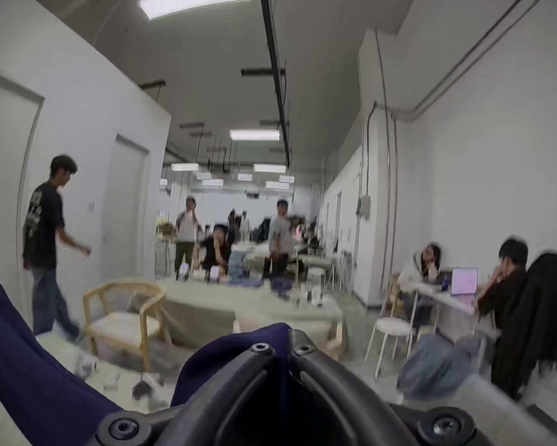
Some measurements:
the point at x=153, y=86 vs the point at x=105, y=259 farther - The point at x=153, y=86.
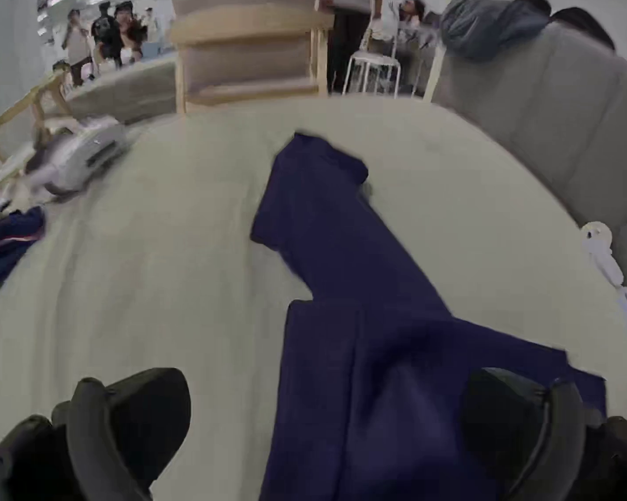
the point at x=458, y=243 vs the point at x=136, y=358 farther - The point at x=458, y=243.
